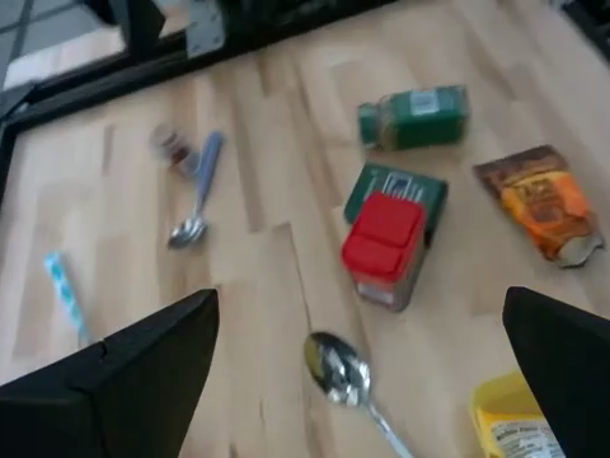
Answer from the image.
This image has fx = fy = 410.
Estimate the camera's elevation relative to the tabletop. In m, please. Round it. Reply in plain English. The camera is at 0.35 metres.
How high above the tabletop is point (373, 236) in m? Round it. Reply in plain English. Its height is 0.08 metres.
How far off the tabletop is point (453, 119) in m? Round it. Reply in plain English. It's 0.04 metres up.
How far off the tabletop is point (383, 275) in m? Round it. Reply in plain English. Its height is 0.08 metres.
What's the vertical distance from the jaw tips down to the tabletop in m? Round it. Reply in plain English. The tips are 0.24 metres up.
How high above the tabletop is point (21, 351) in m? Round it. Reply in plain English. It's 0.00 metres up.
